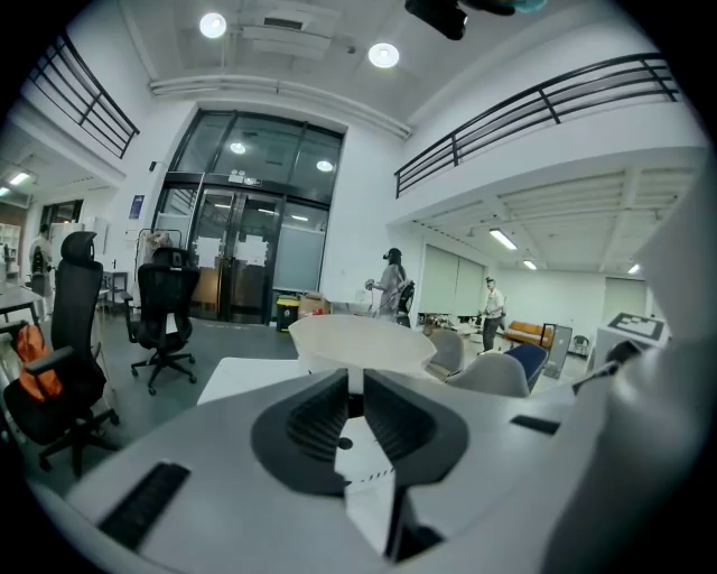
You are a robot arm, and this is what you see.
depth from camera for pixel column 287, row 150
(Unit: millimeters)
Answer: About 2764 mm.
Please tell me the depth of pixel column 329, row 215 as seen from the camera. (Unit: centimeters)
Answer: About 304.9 cm.
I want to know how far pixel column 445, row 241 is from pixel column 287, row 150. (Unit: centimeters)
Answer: About 422.4 cm.
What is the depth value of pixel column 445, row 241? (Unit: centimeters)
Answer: About 400.8 cm.
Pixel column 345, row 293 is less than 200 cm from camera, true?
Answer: No.
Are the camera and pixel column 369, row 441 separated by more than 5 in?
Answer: Yes.
